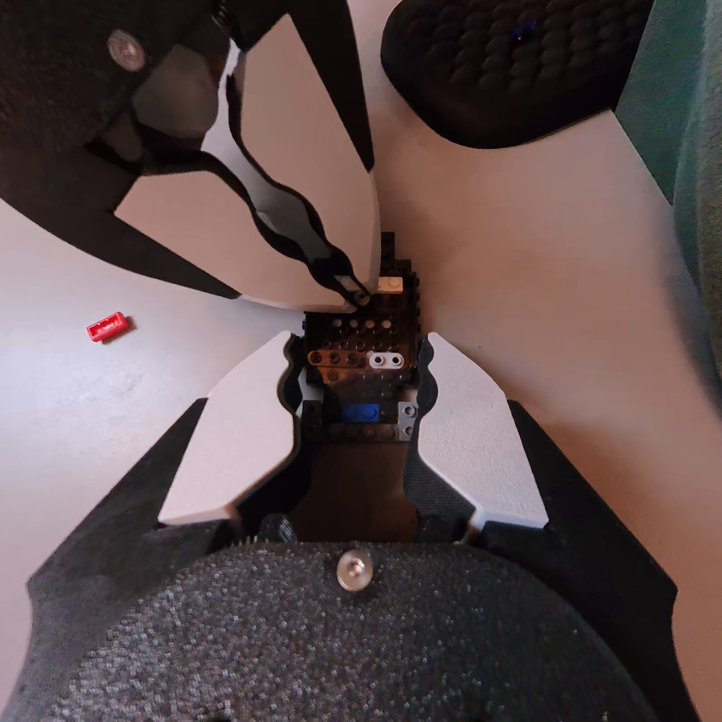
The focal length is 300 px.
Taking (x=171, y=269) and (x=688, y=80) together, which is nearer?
(x=171, y=269)

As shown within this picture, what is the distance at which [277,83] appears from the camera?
0.249 ft

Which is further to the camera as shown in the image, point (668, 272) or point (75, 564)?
point (668, 272)

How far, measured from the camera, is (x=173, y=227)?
0.09 m

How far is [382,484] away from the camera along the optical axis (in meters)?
0.13

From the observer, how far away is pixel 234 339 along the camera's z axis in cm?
14.7

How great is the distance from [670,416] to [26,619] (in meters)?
0.28

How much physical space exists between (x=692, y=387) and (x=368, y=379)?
154 mm

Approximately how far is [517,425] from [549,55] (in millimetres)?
225

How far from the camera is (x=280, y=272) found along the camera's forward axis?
0.11 m

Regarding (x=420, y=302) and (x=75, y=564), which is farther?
(x=420, y=302)

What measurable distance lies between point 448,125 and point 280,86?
14.1 centimetres

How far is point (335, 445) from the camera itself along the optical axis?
0.441ft

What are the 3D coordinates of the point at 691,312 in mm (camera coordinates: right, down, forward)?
(168, -25, 154)

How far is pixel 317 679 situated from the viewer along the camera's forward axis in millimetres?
38

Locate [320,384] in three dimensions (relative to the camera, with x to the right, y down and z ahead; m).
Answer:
(-0.019, 0.011, 0.139)

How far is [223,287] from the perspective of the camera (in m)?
0.10

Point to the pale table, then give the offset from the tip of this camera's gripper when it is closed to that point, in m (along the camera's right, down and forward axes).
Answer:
(527,254), offset (0.091, -0.048, 0.019)
